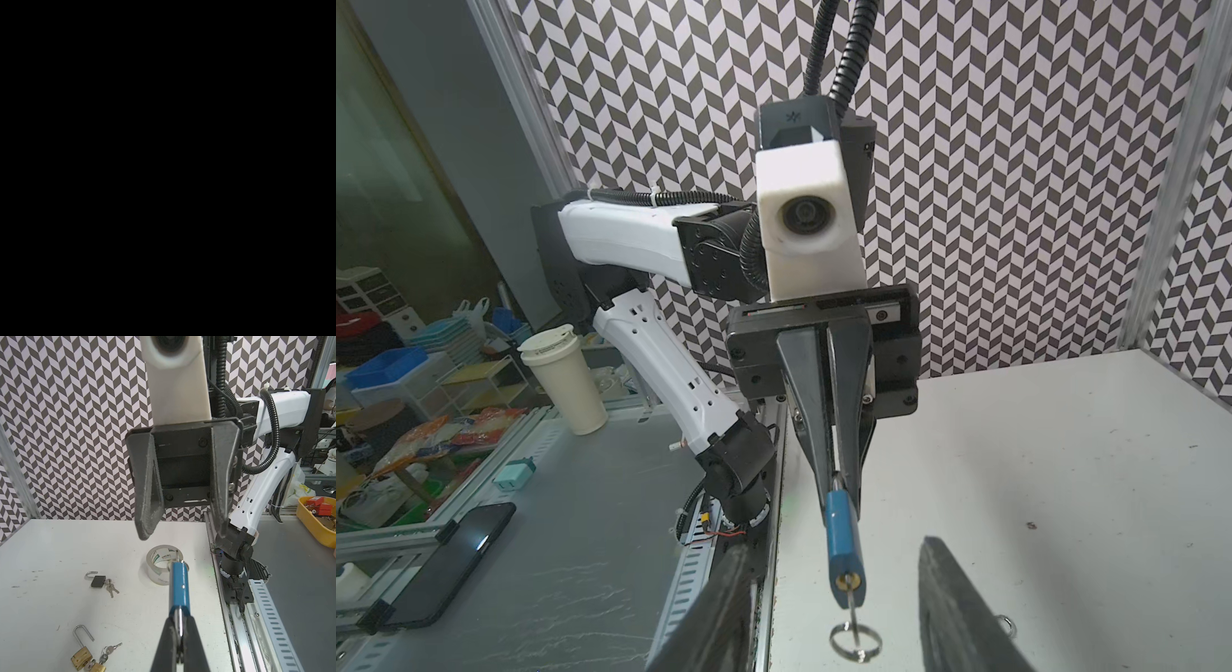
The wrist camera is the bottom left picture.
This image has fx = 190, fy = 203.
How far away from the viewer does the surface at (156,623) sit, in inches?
About 16.0 inches from the camera.

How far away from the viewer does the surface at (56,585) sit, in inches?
About 19.5 inches from the camera.

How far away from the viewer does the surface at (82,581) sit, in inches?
About 20.0 inches from the camera.

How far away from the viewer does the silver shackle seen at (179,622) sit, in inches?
About 3.3 inches from the camera.

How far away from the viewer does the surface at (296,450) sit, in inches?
About 15.9 inches from the camera.

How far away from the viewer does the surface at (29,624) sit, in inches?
About 16.2 inches from the camera.

